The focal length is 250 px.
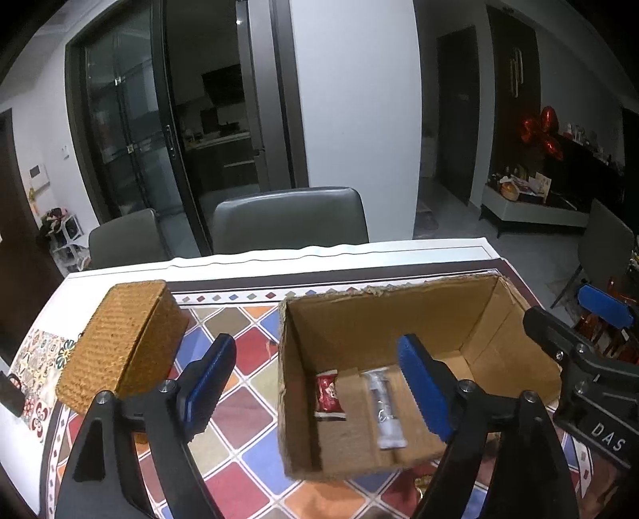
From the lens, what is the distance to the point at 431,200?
95.78 inches

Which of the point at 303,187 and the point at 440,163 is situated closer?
the point at 303,187

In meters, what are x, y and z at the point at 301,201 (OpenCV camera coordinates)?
(-0.035, -0.163, 0.554)

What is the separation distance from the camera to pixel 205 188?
306.0cm

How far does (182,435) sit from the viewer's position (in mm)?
56

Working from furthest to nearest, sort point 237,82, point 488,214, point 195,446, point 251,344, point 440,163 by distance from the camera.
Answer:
1. point 440,163
2. point 237,82
3. point 488,214
4. point 251,344
5. point 195,446

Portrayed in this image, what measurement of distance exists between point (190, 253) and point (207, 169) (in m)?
1.880

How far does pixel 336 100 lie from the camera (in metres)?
0.932

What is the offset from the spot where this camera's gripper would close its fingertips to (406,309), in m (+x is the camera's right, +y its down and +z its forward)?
(0.088, 0.002, 0.097)

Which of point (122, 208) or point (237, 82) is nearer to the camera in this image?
point (122, 208)

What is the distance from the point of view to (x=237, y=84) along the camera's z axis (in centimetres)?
239.6

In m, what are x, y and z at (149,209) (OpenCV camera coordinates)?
(-0.533, -0.198, 0.635)

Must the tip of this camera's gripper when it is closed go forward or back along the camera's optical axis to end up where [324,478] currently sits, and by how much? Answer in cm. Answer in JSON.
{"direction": "back", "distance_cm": 2.9}

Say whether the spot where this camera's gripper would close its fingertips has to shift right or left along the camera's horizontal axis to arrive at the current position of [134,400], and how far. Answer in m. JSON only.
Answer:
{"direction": "left", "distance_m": 0.065}

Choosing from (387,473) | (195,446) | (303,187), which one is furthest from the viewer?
(303,187)

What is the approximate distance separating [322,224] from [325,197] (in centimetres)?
6.5

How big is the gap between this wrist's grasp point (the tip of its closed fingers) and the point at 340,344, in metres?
0.134

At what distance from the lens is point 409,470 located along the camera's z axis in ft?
0.629

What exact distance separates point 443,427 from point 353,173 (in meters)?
1.245

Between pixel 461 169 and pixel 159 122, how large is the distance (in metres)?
2.930

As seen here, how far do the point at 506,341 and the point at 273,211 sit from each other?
1.707 ft

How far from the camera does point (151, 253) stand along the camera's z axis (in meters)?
0.649

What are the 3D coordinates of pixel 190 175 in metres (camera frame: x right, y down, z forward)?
(-0.775, -0.587, 1.285)

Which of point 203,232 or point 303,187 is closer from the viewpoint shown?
point 303,187

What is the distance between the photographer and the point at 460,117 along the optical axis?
81.26 inches

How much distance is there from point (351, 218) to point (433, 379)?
0.506m

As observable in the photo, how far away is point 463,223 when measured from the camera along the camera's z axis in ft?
6.616
